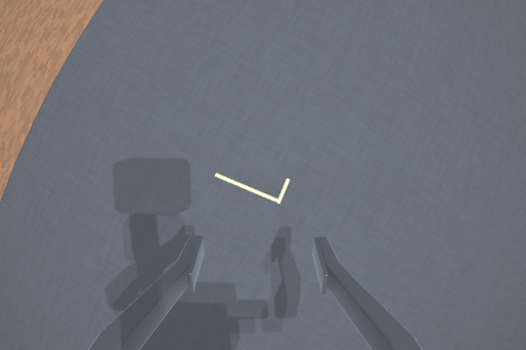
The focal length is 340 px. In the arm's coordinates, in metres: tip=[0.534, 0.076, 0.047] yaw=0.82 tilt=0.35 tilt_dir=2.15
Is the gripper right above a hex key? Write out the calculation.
Hex key: at (255, 190)
Spot straight below the gripper: (250, 225)
Error right in the picture ≈ 0.003 m
Error up in the picture ≈ 0.027 m
Picture right, in the arm's axes = (cos(yaw), sin(yaw)) = (cos(0.82), sin(0.82)) = (0.682, 0.731)
Picture up, in the arm's axes = (-sin(yaw), cos(yaw)) = (-0.731, 0.682)
Move = error right × picture right + error up × picture up = 0.003 × (0.682, 0.731) + 0.027 × (-0.731, 0.682) = (-0.018, 0.021) m
New position = tip + move = (0.534, 0.076) + (-0.018, 0.021) = (0.516, 0.097) m
Distance to move = √((-0.018)² + 0.021²) = 0.028 m
Lined up (within 0.02 m)? 0.028 ≥ 0.02, so no
